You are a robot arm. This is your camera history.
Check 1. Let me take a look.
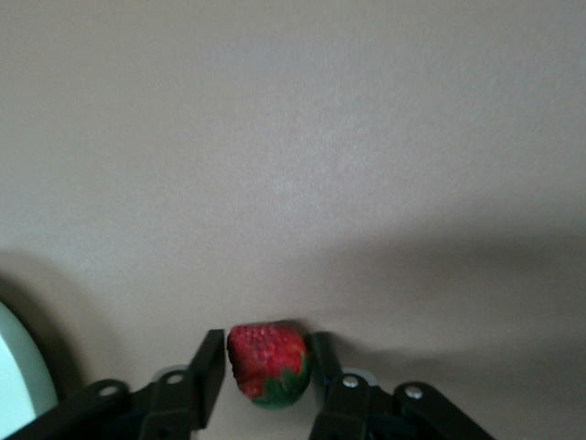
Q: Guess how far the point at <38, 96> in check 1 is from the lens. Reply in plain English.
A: Approximately 0.199 m.
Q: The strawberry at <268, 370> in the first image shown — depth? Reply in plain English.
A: Approximately 0.134 m.
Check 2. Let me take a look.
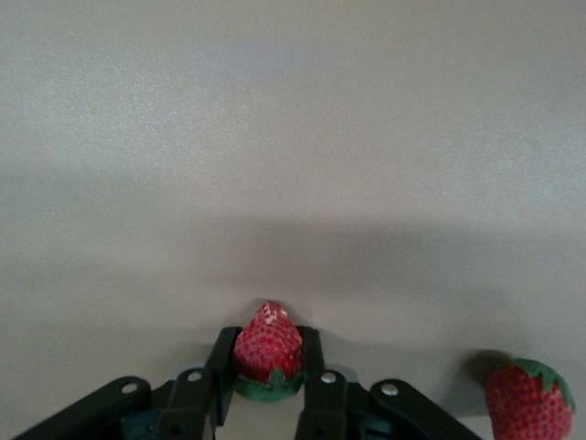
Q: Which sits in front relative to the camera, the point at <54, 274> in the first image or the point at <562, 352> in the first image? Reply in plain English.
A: The point at <562, 352> in the first image is nearer the lens.
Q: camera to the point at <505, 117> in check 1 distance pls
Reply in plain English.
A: It's roughly 0.129 m from the lens.
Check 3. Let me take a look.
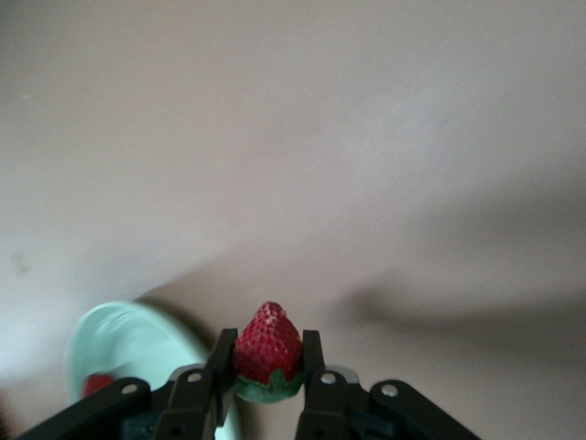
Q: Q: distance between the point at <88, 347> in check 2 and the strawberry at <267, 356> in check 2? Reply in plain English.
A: The distance is about 0.083 m.
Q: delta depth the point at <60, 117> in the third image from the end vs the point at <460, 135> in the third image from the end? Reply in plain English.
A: Close to 0.060 m.
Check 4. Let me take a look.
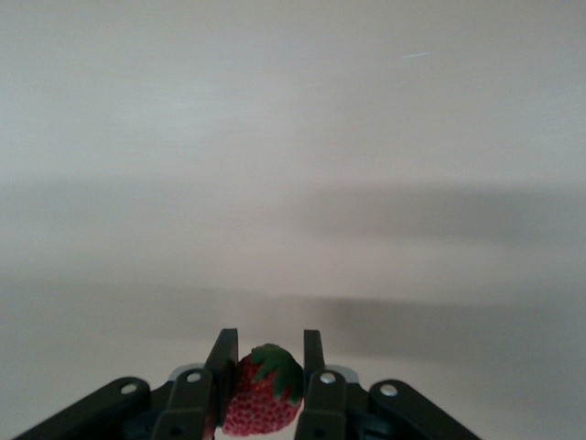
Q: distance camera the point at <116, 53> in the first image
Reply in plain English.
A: The depth is 0.181 m.
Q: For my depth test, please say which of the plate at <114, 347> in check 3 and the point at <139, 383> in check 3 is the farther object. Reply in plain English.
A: The plate at <114, 347> in check 3 is deeper.
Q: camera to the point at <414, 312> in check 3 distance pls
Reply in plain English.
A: Its depth is about 0.200 m.
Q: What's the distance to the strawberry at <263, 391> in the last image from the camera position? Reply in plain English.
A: The strawberry at <263, 391> in the last image sits about 0.130 m away.
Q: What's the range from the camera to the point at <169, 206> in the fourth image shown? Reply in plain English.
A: Roughly 0.231 m.
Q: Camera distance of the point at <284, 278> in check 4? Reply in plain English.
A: It's roughly 0.228 m from the lens.
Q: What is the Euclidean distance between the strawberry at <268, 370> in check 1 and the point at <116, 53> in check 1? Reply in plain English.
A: Somewhere around 0.172 m.
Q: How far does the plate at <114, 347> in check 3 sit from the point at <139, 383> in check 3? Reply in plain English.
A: I get 0.263 m.
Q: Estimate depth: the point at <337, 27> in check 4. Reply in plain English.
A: It's 0.196 m away.
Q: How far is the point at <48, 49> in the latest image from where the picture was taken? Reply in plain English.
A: It's roughly 0.225 m from the lens.
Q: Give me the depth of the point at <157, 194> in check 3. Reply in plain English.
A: Depth: 0.286 m.
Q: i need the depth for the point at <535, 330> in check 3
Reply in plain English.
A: Somewhere near 0.173 m.
